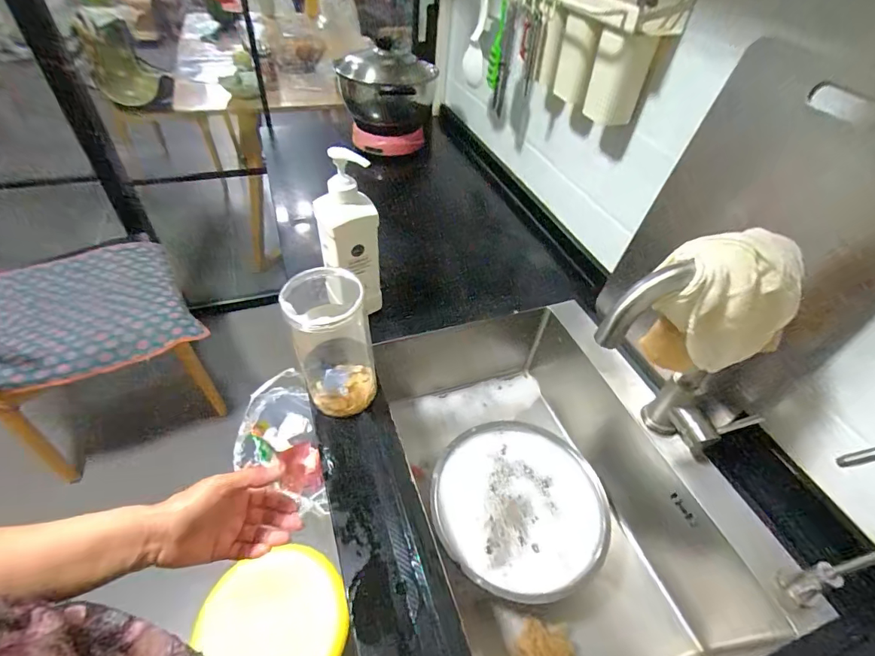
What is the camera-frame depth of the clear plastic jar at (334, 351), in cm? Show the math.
Opposite edges: (312, 268), (359, 413)
Real size parallel to the image plane: about 20.7 cm
Size in pixels = sqrt((359 - 312)^2 + (413 - 268)^2) = 152 px
Focal length: about 430 px
Distance from the camera = focal length * real size / size in pixels = 430 * 20.7 / 152 = 58.6 cm
